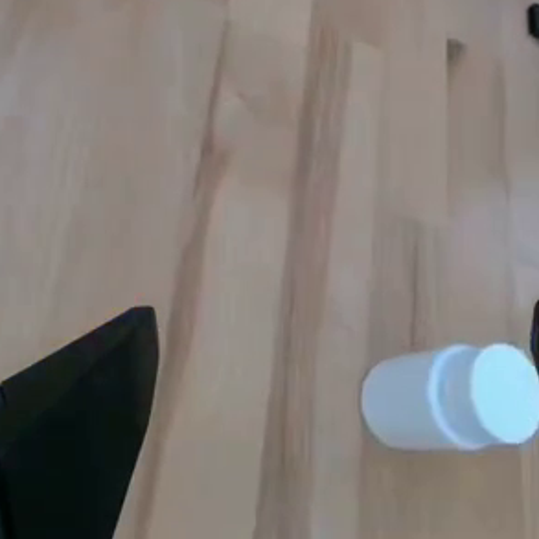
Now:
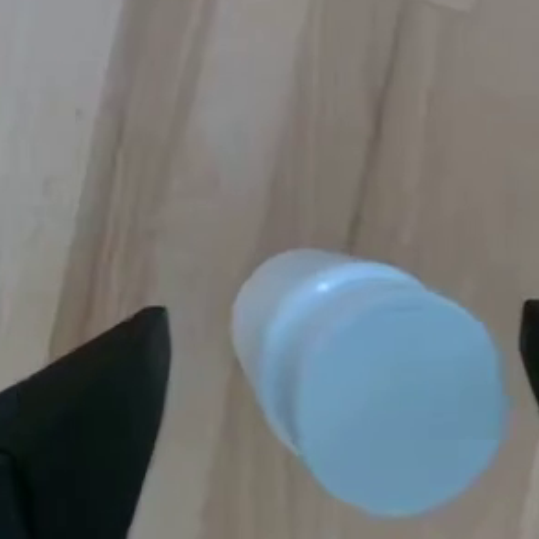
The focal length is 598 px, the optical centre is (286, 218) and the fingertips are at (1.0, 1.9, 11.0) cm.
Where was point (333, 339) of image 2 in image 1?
[478, 365]
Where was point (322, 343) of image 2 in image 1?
[474, 367]
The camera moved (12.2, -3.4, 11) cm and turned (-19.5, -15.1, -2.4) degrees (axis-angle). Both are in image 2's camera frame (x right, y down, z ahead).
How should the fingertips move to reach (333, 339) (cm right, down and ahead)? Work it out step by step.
Same point in image 1: (478, 365)
Lens distortion: small
Without the rotation = (478, 365) rotated by (19.5, 15.1, 2.4) degrees = (662, 175)
Parallax in x = 662 − 333 = 329 px
Pixels from centre = 662 − 286 = 376 px
Depth = (focal length × move right − pixels from centre × move ahead) / parallax = (598 × 12.2 − 376 × 11) / 329 = (7295.6 − 4136) / 329 = 3159.6 / 329 = 9.6 cm
Right of the camera = (x − centre x) × depth / focal length = (333 − 286) × 9.6 / 598 = 0.8 cm
Down from the camera = (y − centre y) × depth / focal length = (339 − 218) × 9.6 / 598 = 1.9 cm
Offset = (right, down, depth) − fingertips = (0.8, 1.9, 9.6) − (1.0, 1.9, 11.0) = (-0.2, 0.0, -1.4) cm
Between the fingers? yes
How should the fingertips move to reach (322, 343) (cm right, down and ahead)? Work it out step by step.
Same point in image 1: (474, 367)
Lens distortion: small
Without the rotation = (474, 367) rotated by (19.5, 15.1, 2.4) degrees = (657, 177)
Parallax in x = 657 − 322 = 335 px
Pixels from centre = 657 − 286 = 371 px
Depth = (focal length × move right − pixels from centre × move ahead) / parallax = (598 × 12.2 − 371 × 11) / 335 = (7295.6 − 4081) / 335 = 3214.6 / 335 = 9.6 cm
Right of the camera = (x − centre x) × depth / focal length = (322 − 286) × 9.6 / 598 = 0.6 cm
Down from the camera = (y − centre y) × depth / focal length = (343 − 218) × 9.6 / 598 = 2.0 cm
Offset = (right, down, depth) − fingertips = (0.6, 2.0, 9.6) − (1.0, 1.9, 11.0) = (-0.4, 0.1, -1.4) cm
Between the fingers? yes
